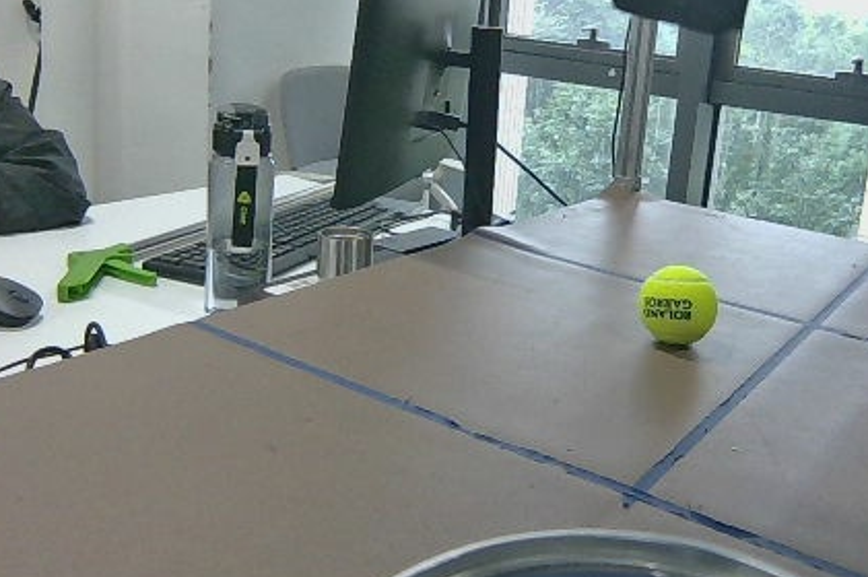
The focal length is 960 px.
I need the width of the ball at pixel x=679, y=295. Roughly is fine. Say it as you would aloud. Six centimetres
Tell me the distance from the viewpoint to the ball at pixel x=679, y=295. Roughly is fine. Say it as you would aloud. Eighty centimetres
